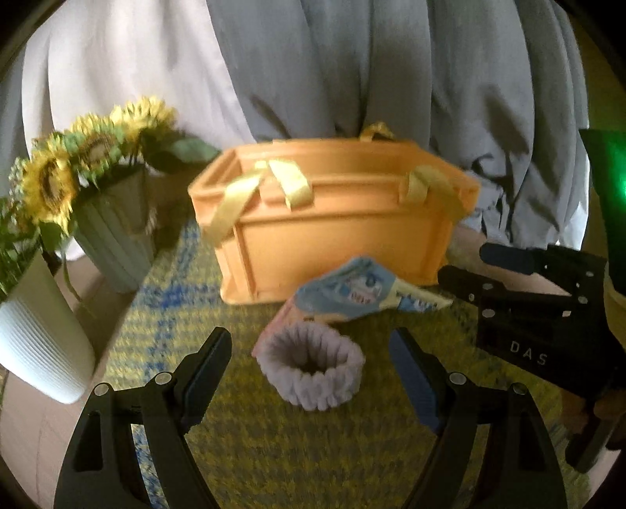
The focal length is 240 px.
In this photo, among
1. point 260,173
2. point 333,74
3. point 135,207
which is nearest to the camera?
point 260,173

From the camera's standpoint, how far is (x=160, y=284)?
286 millimetres

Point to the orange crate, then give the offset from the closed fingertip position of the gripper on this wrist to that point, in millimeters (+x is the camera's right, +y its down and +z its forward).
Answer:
(333, 223), offset (21, -73, 84)

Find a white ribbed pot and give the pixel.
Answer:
(35, 341)

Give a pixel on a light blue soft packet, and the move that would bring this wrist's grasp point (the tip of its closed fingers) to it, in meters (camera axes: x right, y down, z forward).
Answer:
(352, 292), offset (0.045, -0.008, 0.115)

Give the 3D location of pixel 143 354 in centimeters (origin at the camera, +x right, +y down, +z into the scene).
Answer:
(-18.1, 9.7, 20.2)

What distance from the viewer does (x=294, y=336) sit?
0.176m

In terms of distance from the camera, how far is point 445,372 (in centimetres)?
7.1

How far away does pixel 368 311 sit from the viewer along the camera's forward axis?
8.77 inches

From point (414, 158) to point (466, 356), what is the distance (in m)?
0.271

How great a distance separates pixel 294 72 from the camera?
0.252 m

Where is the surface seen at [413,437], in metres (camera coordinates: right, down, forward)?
(0.084, 0.138, 0.144)

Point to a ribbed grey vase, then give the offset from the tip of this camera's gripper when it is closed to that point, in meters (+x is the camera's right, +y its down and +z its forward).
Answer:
[117, 235], offset (-0.238, -0.073, 0.096)

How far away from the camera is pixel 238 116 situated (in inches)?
14.07

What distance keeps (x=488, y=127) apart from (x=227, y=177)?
0.444 m

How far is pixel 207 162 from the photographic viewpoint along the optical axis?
1.027 ft

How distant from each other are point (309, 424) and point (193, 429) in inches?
3.89

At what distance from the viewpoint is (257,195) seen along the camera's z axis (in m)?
0.181

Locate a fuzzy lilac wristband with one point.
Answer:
[311,370]

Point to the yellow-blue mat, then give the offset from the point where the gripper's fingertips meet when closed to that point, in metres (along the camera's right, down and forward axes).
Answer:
[243, 450], offset (-0.052, 0.109, 0.011)

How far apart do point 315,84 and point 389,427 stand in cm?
41.0

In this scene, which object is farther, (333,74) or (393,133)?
(393,133)

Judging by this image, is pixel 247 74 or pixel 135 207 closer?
pixel 135 207
